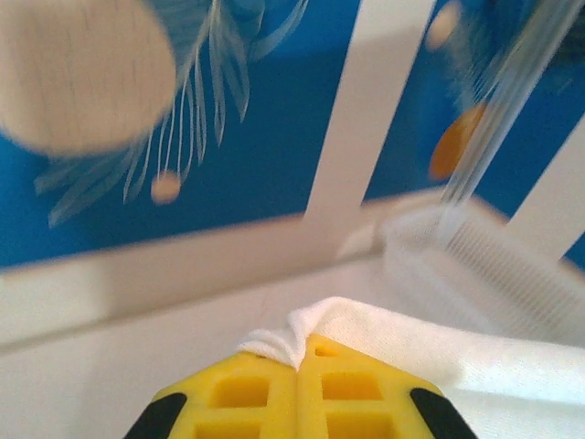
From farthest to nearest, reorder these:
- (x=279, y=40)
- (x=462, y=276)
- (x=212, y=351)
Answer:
(x=462, y=276), (x=212, y=351), (x=279, y=40)

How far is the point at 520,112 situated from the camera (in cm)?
67.2

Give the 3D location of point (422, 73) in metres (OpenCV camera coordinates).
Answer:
(0.196, -0.220, 0.541)

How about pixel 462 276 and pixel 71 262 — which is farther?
pixel 462 276

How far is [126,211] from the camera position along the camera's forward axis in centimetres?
43.2

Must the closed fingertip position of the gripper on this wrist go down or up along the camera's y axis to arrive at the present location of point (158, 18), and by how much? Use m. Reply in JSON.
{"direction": "up", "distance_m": 0.219}

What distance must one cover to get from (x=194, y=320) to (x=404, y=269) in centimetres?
36.9

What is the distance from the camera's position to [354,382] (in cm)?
7.2

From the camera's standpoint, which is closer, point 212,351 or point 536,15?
point 212,351

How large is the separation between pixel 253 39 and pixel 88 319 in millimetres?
431

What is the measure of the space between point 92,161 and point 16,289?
0.190 metres

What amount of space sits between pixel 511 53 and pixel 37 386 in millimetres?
868

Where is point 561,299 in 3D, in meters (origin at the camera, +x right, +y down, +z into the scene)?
(0.485, 0.145, 0.643)

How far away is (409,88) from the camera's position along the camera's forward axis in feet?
1.788

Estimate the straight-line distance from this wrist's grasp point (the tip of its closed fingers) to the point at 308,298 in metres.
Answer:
0.543

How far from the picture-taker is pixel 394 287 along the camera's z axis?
27.18 inches

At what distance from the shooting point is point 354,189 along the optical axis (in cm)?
62.7

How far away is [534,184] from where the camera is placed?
674 mm

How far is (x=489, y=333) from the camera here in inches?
20.24

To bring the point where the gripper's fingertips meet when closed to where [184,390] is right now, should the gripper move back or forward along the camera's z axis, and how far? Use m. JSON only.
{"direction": "back", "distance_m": 0.029}

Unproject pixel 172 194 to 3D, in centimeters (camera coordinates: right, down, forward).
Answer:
(-15.1, -3.1, 45.0)

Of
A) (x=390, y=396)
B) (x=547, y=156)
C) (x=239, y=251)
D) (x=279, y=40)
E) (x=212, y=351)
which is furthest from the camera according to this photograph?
(x=547, y=156)

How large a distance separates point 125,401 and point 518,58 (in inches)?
31.96

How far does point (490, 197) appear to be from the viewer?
2.457ft

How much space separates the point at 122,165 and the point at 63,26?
0.463ft

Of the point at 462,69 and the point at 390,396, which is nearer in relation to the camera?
the point at 390,396

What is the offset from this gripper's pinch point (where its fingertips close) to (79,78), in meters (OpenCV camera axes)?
(-0.197, -0.164, 0.232)
